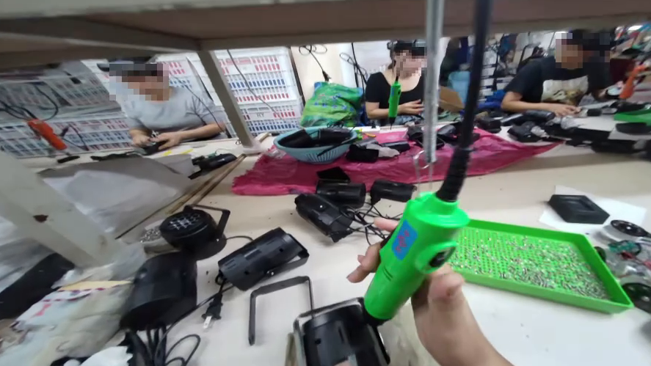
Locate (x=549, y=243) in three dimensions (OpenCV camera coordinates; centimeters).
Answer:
(40.8, 14.8, 37.4)

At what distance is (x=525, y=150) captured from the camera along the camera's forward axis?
0.653m

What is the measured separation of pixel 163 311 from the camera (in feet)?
1.249

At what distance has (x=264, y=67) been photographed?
157.6cm

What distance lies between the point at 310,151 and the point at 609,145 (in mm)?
1077

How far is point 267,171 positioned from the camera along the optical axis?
0.859m

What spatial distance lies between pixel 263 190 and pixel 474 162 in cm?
65.0

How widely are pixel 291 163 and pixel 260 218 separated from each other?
1.253 ft

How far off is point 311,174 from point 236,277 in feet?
1.559

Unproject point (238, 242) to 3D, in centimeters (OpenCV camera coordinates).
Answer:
(-17.7, 16.2, 54.5)

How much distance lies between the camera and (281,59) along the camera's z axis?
152.7 centimetres

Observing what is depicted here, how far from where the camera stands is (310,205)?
49.4 centimetres

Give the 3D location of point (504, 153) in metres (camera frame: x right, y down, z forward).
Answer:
(0.594, -0.127, 0.670)

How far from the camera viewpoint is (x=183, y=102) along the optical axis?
139.2 cm

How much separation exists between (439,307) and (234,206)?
2.024ft

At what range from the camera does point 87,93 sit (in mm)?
2949

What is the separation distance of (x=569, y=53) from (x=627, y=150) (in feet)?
2.520

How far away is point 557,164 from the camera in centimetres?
59.8
